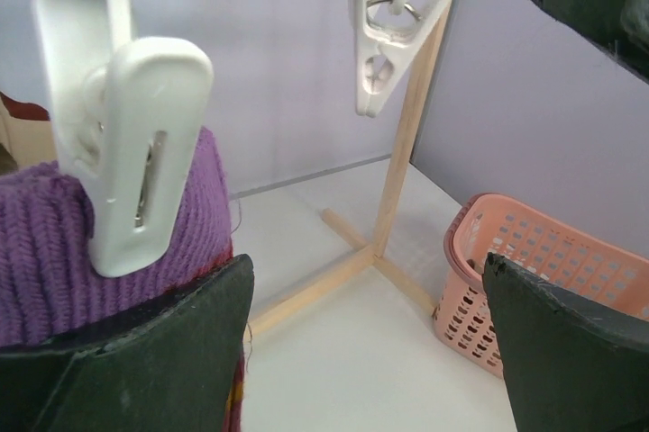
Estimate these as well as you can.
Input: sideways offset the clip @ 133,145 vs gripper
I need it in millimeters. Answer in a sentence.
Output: The sideways correction needed to align the end effector with the clip @ 133,145 is 45 mm to the left.
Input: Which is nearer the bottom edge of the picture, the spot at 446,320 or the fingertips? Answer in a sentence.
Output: The spot at 446,320 is nearer the bottom of the picture than the fingertips.
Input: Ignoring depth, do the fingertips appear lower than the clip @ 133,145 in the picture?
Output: Yes.
